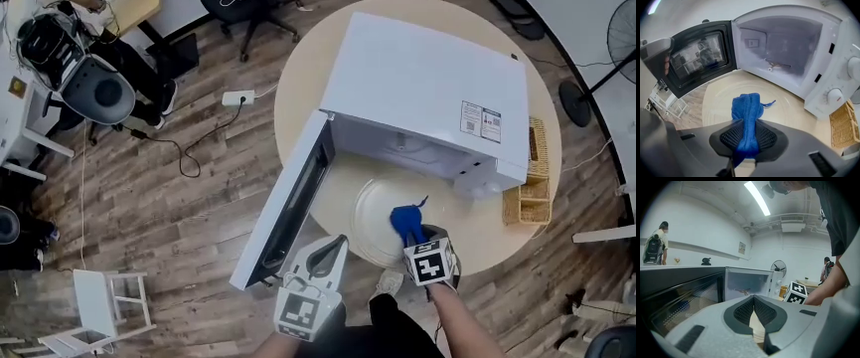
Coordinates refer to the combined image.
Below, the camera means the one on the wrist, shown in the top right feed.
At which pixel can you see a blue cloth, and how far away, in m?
(747, 107), 0.111 m

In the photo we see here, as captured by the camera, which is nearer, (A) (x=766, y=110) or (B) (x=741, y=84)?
(A) (x=766, y=110)

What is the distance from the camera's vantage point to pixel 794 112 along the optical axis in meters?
0.136

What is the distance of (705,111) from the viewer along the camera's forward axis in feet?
0.474

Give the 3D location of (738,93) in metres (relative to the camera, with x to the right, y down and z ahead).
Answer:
(-0.041, 0.018, 0.195)

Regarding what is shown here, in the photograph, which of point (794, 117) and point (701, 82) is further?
point (701, 82)

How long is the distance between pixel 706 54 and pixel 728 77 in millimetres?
148

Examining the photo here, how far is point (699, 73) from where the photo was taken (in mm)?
199

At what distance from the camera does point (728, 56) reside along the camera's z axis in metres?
0.236

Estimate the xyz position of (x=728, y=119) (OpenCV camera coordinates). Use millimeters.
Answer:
(-57, 82, 132)

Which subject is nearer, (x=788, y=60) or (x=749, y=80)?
(x=749, y=80)

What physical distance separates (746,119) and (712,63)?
269 millimetres

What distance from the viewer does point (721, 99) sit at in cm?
17.8

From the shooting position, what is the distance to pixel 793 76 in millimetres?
193

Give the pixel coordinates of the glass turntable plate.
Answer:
(718, 104)

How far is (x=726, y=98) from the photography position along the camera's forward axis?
0.589ft

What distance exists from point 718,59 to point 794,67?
0.399 metres

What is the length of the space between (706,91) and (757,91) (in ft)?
0.703

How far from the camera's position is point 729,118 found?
0.133 m
